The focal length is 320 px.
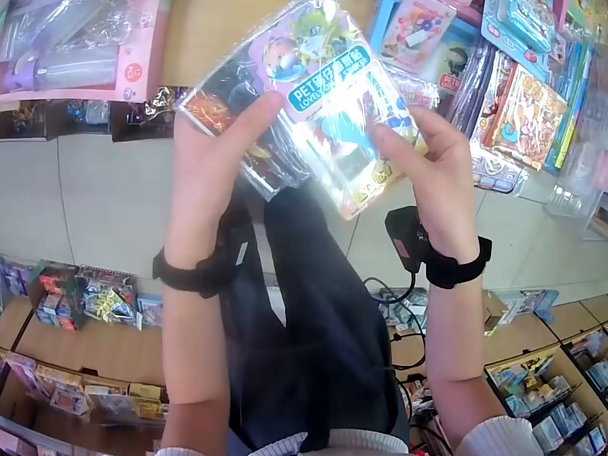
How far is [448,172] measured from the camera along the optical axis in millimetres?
210

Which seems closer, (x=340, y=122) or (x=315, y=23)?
(x=315, y=23)

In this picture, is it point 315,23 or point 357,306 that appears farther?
point 357,306

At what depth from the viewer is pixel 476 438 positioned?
0.216m

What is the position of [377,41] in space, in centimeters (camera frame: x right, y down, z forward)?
(6.4, -17.0, 24.3)

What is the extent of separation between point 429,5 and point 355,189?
195 mm

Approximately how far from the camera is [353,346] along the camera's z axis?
1.603ft

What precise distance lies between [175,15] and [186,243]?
0.700 ft

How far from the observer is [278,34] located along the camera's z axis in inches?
6.79

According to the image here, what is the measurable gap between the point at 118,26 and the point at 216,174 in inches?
6.36

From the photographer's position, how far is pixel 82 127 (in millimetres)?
716

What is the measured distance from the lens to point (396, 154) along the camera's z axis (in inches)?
8.45

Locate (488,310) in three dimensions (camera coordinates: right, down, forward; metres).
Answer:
(0.974, 0.445, 1.424)

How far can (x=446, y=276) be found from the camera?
0.252 metres

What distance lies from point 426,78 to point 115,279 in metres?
1.254

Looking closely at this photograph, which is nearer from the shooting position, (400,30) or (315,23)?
(315,23)

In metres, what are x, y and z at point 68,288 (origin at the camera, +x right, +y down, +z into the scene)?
(-0.954, 0.241, 0.985)

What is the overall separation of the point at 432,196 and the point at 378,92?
0.085m

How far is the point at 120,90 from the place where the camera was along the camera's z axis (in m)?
0.217

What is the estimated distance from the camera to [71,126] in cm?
71.9

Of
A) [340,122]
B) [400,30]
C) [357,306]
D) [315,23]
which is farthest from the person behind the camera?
[357,306]

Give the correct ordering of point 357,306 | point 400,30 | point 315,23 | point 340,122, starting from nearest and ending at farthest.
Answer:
point 315,23 → point 340,122 → point 400,30 → point 357,306

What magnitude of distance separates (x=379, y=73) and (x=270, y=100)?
0.084 metres
